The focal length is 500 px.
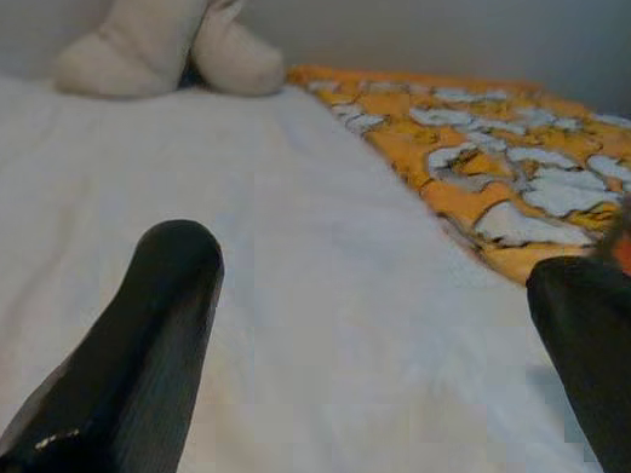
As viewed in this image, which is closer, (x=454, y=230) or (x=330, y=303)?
(x=330, y=303)

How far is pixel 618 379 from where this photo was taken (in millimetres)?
73

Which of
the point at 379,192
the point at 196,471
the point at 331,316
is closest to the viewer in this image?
the point at 196,471

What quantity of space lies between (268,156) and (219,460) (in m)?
0.525

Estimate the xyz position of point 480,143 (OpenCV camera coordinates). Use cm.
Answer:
(30.0, -17.0, 88.5)

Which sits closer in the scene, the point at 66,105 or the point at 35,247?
the point at 35,247

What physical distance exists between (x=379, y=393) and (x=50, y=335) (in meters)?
0.253

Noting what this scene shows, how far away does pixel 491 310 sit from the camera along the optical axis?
18.19 inches

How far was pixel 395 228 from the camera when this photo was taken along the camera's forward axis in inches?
23.25

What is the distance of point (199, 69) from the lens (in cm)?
105.7

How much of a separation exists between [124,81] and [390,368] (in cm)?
81.3

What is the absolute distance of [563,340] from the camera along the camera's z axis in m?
0.090

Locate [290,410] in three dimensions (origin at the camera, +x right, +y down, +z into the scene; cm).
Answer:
(-1.7, 12.0, 33.9)

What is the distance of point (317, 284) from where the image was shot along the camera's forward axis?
1.553 ft

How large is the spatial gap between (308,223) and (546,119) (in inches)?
31.20

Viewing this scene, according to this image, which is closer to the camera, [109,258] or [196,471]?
[196,471]

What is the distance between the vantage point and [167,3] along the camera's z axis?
0.961 metres

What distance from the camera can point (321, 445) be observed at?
12.51 inches

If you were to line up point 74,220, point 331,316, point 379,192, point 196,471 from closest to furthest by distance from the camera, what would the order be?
point 196,471
point 331,316
point 74,220
point 379,192

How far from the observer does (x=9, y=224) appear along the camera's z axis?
0.522m

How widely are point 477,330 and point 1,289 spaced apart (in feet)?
1.351

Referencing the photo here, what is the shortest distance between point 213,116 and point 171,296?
2.873 ft

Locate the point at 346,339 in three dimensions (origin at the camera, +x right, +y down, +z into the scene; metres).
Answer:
(0.026, 0.086, 0.409)
